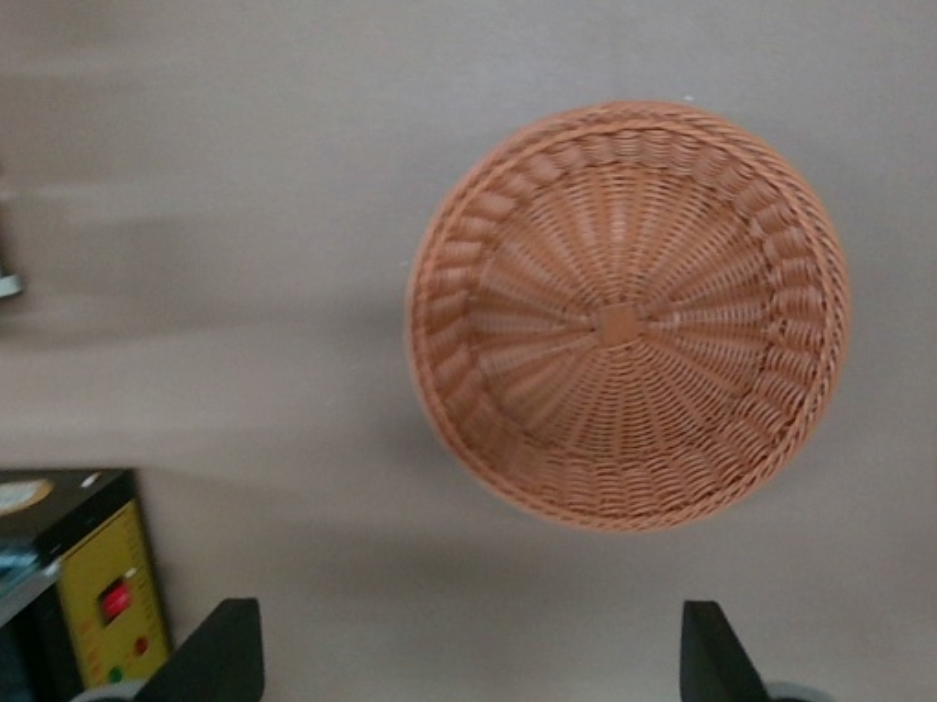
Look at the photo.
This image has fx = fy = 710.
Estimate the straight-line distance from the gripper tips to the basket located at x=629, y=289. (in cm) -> 37 cm away.
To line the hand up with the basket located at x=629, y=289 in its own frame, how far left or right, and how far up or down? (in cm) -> It's 8 cm right and 6 cm up.
